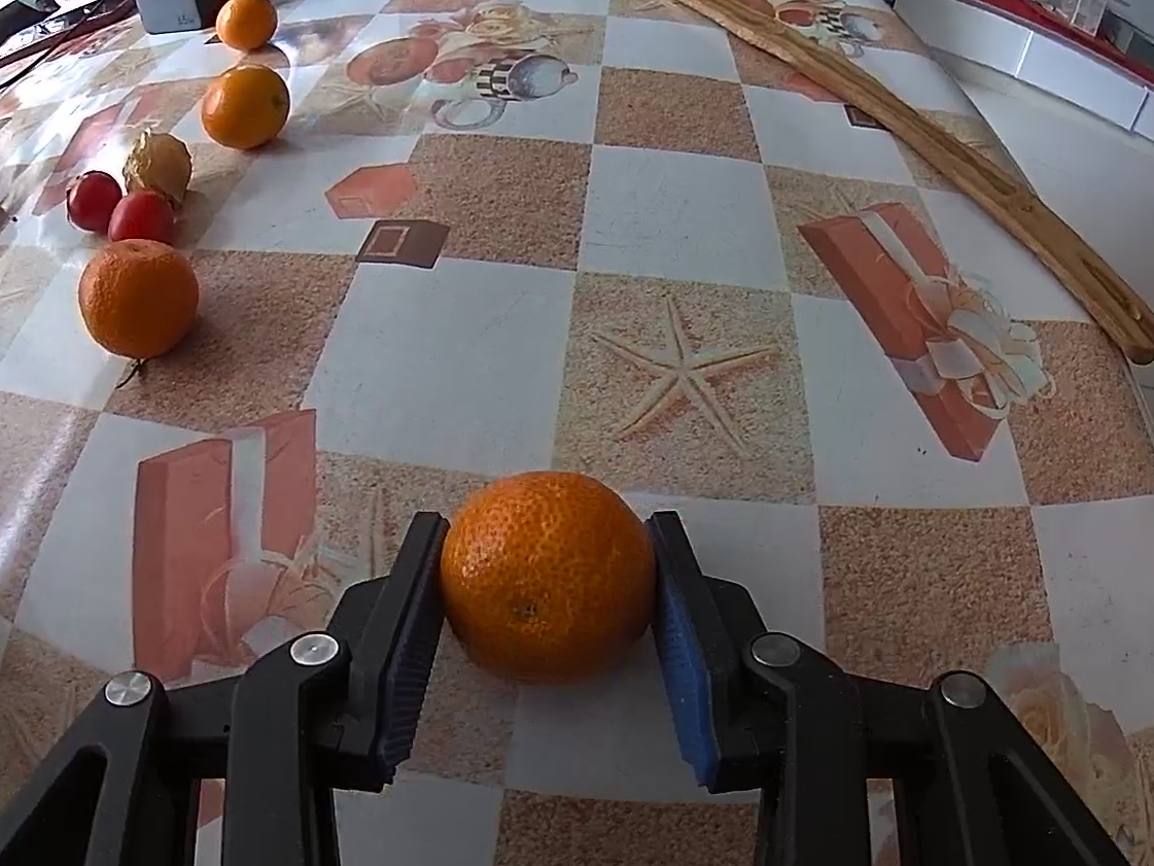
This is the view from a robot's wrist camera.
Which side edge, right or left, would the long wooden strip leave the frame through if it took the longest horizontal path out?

Left.

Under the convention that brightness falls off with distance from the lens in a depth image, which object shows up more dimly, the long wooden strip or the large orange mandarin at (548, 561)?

The long wooden strip.

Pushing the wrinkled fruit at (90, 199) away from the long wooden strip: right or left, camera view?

Left.

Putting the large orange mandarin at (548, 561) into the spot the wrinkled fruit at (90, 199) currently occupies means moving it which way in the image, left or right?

Left.

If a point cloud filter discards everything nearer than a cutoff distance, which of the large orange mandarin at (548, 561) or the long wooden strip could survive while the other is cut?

The long wooden strip.

